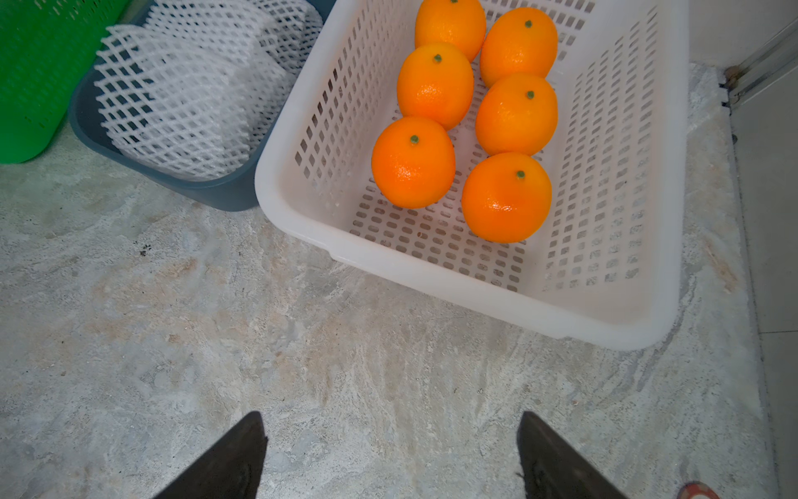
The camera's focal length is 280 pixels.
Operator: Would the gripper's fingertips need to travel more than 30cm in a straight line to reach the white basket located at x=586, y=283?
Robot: No.
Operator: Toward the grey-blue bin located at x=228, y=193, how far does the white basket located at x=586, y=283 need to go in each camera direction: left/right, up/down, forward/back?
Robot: 28.8cm to the left, 6.9cm up and 1.7cm forward.
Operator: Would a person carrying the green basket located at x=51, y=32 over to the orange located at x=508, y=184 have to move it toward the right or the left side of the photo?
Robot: Right.
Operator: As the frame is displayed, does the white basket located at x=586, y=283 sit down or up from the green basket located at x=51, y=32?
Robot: Down.
